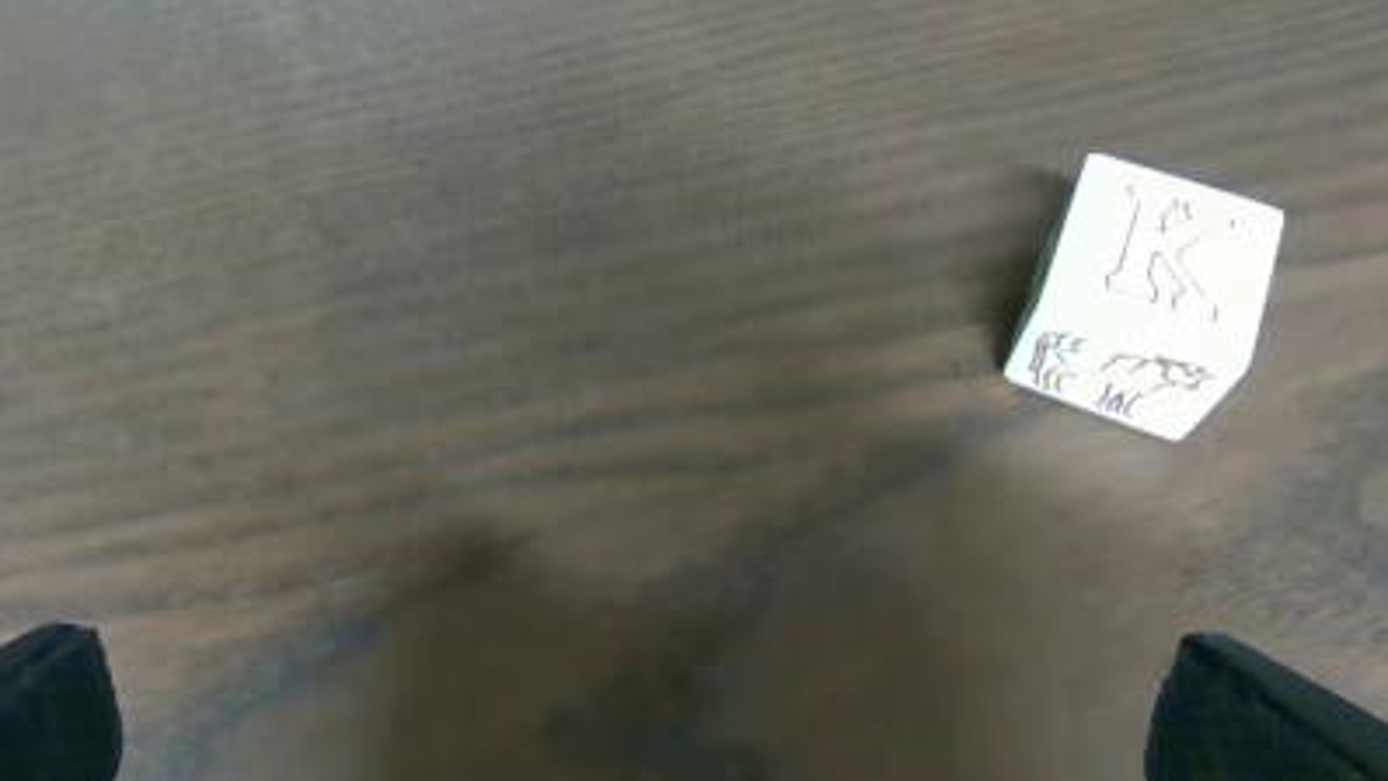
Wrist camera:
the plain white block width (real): 3.2cm
